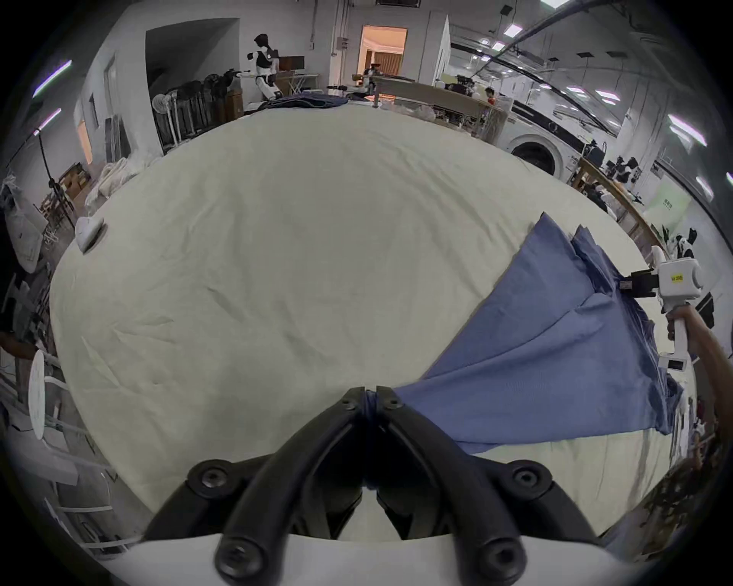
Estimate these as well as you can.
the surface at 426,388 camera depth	14.0 cm
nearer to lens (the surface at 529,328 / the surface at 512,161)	the surface at 529,328
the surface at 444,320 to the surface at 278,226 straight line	17.8 cm
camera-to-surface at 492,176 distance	38.9 cm
